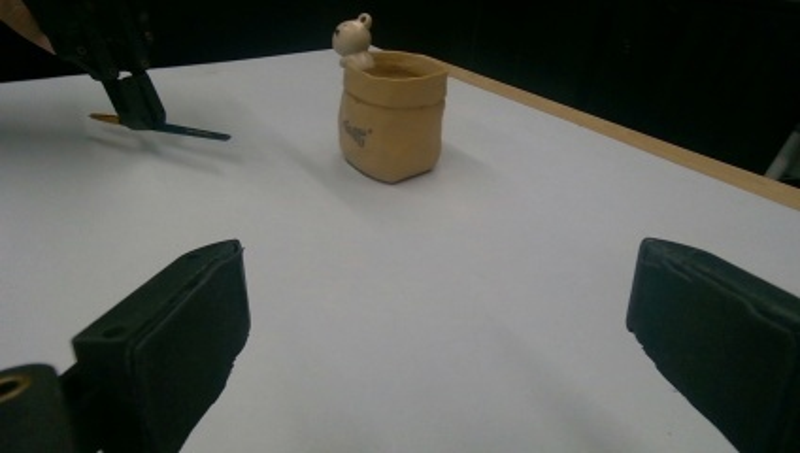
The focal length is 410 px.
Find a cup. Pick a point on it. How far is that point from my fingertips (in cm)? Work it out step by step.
Where the fingertips would meet: pixel (431, 250), depth ≈ 11.2 cm
Cup: pixel (393, 114), depth ≈ 27.6 cm
Forward = object depth − fingertip depth = 27.6 − 11.2 = 16.4 cm
Right of the fingertips ≈ -1.3 cm
Down from the fingertips ≈ -8.2 cm
Total distance = √(forward² + right² + down²) = √(16.4² + (-1.3)² + (-8.2)²) = 18.4 cm
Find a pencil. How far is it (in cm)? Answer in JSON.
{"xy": [193, 133], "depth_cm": 33.2}
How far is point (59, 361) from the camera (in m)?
0.17
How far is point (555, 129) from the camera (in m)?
0.42
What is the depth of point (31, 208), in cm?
26.1
